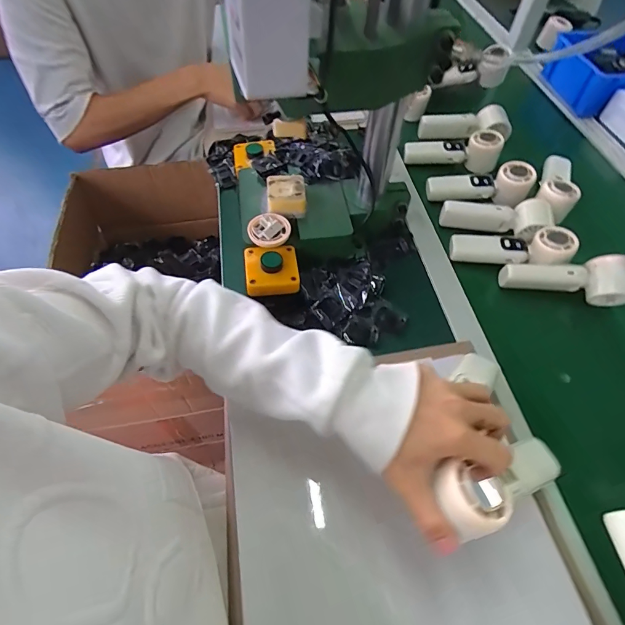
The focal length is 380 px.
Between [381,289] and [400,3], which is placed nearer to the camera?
[400,3]

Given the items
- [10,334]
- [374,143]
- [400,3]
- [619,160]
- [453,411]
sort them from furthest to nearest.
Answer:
[619,160]
[374,143]
[400,3]
[453,411]
[10,334]

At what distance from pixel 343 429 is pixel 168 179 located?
69.1 cm

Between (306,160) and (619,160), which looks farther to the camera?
(619,160)

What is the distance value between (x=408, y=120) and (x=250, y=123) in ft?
1.022

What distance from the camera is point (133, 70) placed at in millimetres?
762

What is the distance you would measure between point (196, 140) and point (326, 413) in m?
0.805

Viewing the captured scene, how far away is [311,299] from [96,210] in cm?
59.9

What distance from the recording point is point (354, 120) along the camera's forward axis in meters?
0.739

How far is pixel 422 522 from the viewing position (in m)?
0.281

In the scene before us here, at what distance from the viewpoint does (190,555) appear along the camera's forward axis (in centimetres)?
30.4

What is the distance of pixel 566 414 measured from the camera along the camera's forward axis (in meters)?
0.582

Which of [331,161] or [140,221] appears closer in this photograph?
[331,161]

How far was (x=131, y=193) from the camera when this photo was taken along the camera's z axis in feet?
2.643

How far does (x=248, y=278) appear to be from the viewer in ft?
1.598

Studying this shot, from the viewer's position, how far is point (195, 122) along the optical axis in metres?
0.846

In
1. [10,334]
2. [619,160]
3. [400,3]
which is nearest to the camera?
[10,334]

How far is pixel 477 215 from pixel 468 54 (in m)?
0.223

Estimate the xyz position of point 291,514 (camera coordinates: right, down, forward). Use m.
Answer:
(-0.021, 0.209, 0.392)

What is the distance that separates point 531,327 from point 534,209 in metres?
0.182

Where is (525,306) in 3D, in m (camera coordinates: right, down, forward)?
(0.322, -0.009, 0.573)

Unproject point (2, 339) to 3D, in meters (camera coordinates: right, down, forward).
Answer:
(-0.177, 0.016, 0.216)

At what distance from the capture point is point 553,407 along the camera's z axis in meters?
0.589
